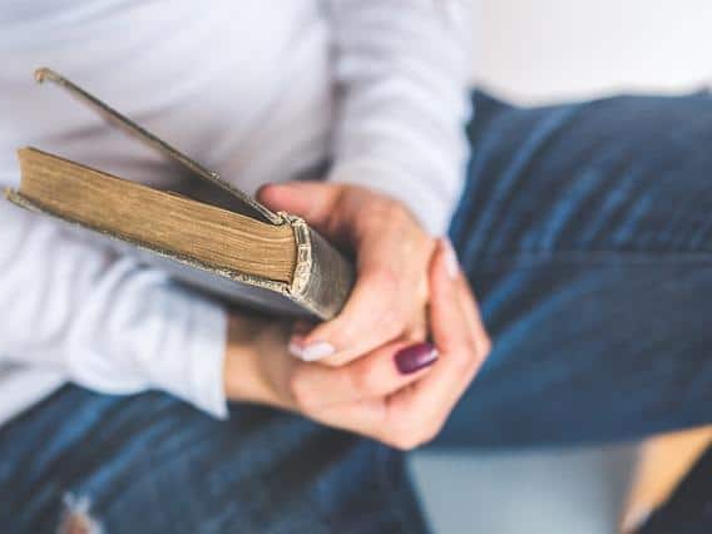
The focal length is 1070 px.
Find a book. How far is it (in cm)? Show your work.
Position in the image: (188, 225)
Edges: (18, 152), (346, 295)
Apparent size = sqrt((346 - 18)^2 + (295 - 152)^2) = 358 px
True size ≈ 13.0 cm
Distance from the camera = focal length * true size / apparent size = 1070 * 13.0 / 358 = 38.9 cm
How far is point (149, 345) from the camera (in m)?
0.539
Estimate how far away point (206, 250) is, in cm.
38.6
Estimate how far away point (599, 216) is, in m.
0.567
